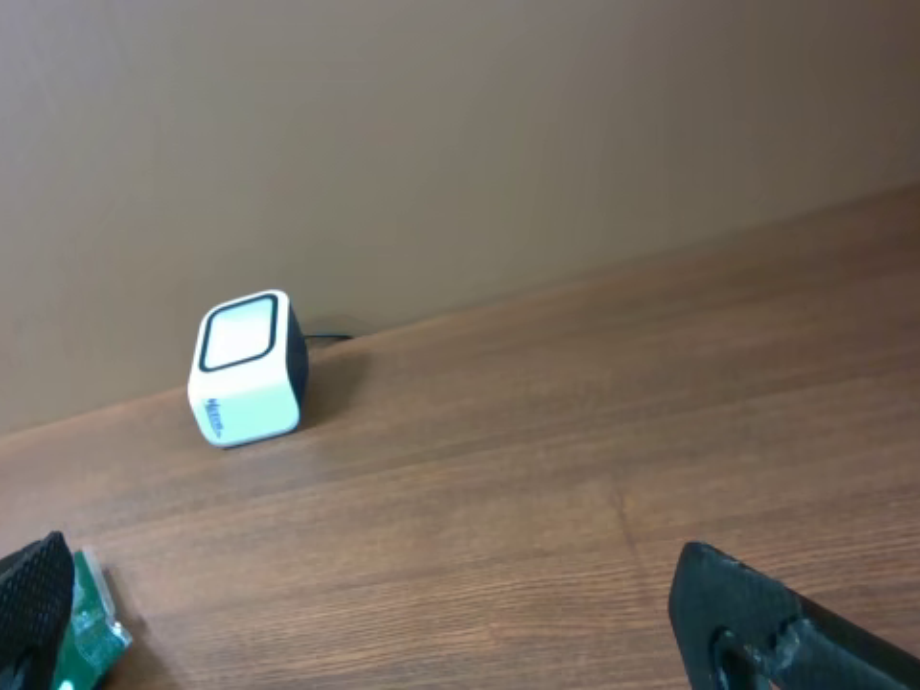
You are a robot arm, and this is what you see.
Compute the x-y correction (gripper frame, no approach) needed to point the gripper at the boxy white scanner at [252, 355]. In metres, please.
0.102 m left, 0.153 m down
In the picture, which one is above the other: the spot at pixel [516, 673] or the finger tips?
the finger tips
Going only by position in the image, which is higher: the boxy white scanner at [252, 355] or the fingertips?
the boxy white scanner at [252, 355]
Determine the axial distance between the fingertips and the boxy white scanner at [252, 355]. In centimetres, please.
39.4 cm
